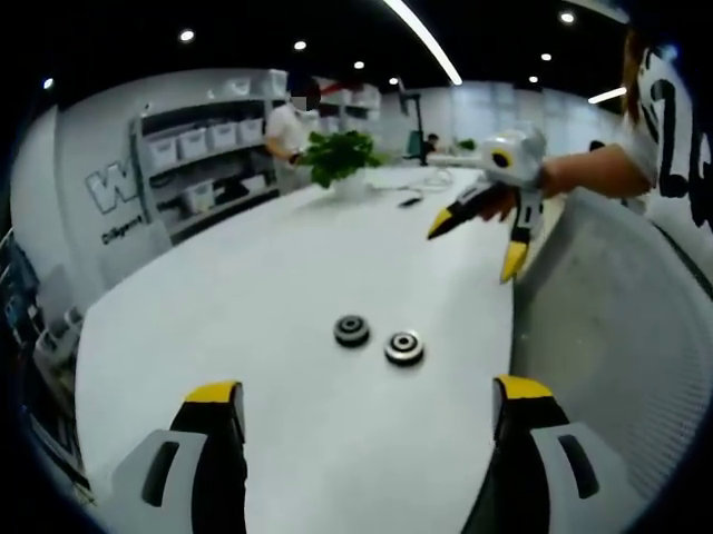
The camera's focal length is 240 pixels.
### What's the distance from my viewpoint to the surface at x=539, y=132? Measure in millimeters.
The depth is 183 mm.

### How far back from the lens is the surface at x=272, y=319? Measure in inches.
I'd estimate 13.0 in.

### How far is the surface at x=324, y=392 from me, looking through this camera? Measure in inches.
Estimated at 8.6 in.

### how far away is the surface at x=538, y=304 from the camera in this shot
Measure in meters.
The surface at x=538, y=304 sits about 0.280 m away.

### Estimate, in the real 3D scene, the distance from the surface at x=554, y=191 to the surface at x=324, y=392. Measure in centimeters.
It comes to 38.9 cm.

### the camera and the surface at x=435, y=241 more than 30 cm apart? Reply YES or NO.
YES

